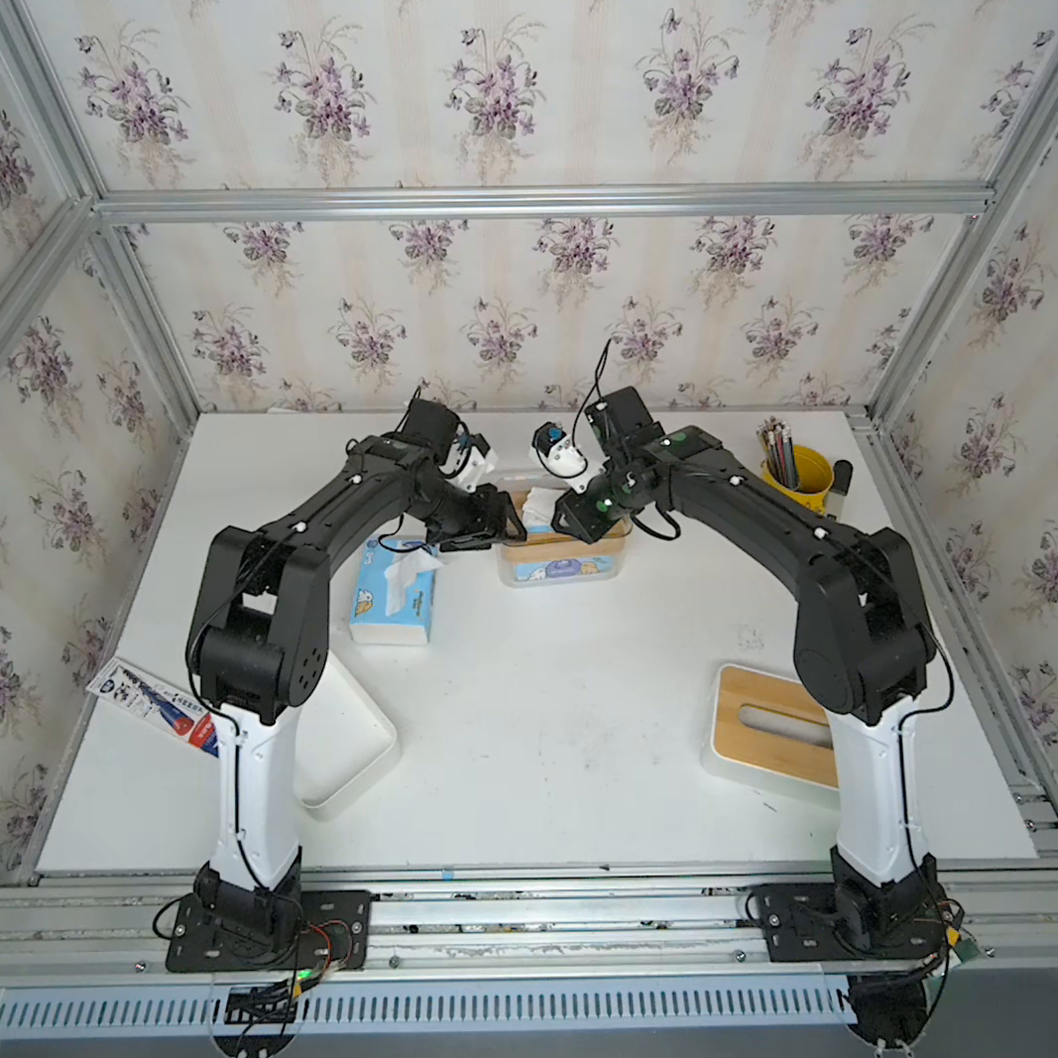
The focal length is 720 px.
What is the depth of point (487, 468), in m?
0.933
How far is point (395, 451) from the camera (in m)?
0.740
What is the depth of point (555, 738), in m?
0.877
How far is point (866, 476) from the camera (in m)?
1.152
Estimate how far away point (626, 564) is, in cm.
104.0
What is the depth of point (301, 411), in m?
1.258
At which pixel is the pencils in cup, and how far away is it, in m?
(775, 440), 0.970 m
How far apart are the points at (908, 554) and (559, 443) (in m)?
0.409
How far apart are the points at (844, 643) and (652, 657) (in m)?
0.429
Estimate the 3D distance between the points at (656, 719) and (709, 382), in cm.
60.0
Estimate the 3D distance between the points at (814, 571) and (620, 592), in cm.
46.9
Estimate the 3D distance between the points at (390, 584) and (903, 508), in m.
0.801
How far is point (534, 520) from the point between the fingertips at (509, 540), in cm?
5.8
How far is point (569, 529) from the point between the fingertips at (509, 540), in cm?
8.9
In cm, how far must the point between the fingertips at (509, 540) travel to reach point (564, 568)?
9.1
